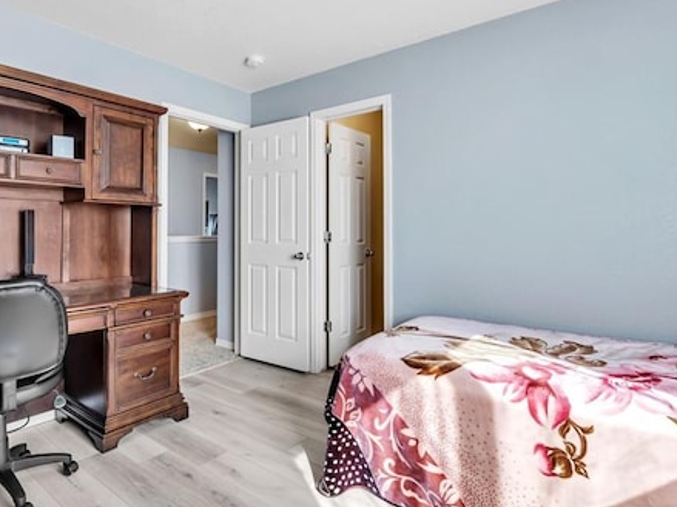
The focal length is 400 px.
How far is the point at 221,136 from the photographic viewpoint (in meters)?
4.00

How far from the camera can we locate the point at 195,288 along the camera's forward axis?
5501 mm

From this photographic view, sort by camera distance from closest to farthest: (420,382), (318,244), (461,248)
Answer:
1. (420,382)
2. (461,248)
3. (318,244)

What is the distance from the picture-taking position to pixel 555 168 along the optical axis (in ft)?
7.98

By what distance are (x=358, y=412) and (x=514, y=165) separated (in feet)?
5.82

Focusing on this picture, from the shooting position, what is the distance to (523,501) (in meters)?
1.55

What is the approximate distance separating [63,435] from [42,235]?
1226 mm

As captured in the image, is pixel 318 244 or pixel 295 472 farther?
pixel 318 244

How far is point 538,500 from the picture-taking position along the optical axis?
152 centimetres

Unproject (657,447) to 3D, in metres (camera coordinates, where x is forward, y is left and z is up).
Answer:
(1.35, -1.02, -0.62)

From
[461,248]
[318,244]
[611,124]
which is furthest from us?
[318,244]

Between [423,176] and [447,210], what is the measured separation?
1.03ft

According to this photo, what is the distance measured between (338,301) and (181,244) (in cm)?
274

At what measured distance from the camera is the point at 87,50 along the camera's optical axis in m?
2.67

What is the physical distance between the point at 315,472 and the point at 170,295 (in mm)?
1339

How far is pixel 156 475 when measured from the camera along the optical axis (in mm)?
2007

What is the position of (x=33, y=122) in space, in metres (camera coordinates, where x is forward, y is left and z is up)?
(2.47, 1.95, 0.84)

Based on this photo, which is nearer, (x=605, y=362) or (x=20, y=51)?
(x=605, y=362)

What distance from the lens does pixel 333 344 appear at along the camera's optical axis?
3.61 meters

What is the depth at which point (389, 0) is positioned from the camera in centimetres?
234

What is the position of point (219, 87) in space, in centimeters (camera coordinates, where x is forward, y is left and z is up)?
(357, 109, 152)

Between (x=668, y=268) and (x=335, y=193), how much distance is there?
232cm

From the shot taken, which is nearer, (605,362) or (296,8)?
(605,362)
